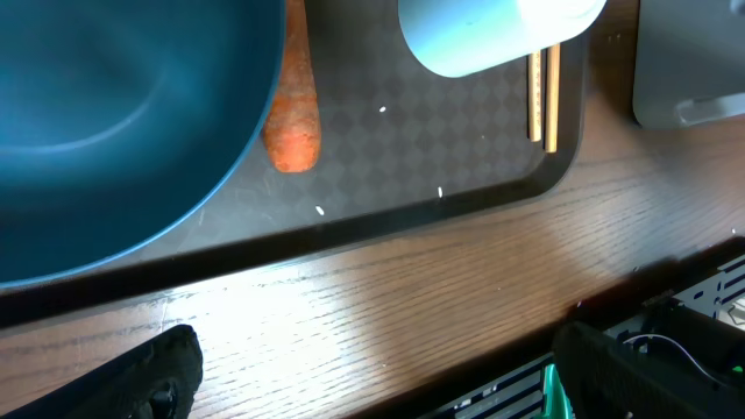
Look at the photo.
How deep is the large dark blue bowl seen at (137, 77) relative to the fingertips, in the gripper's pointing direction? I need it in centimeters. Looks like 10.7 cm.
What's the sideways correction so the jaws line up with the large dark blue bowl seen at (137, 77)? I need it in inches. 4.2 in to the left.
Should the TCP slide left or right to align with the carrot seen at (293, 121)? It's left for the carrot seen at (293, 121).
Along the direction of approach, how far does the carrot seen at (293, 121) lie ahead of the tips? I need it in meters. 0.105 m forward.
